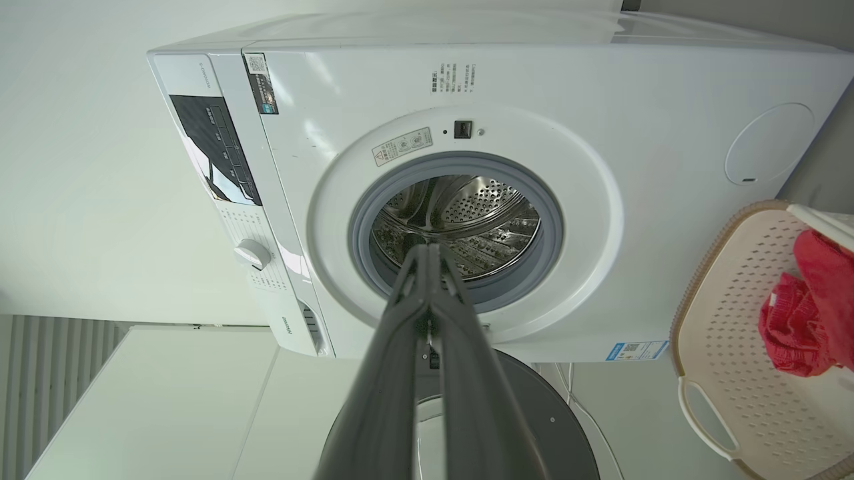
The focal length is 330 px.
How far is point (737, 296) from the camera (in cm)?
45.5
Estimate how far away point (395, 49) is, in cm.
34.4
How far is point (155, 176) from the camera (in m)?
1.156
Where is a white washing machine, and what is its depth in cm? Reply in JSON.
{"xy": [547, 139], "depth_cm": 41.9}
